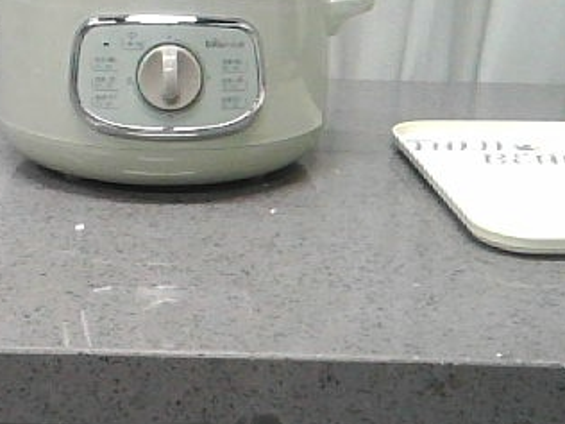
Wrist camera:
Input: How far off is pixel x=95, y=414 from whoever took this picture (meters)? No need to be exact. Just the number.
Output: 0.40
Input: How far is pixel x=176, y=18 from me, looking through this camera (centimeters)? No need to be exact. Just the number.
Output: 54
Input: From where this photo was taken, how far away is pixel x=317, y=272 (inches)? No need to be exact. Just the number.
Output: 19
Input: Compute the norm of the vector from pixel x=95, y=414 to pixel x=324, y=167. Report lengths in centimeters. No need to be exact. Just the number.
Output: 32
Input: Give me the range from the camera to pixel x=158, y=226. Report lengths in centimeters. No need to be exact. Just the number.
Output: 54
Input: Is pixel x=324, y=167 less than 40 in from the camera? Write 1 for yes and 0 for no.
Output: 1
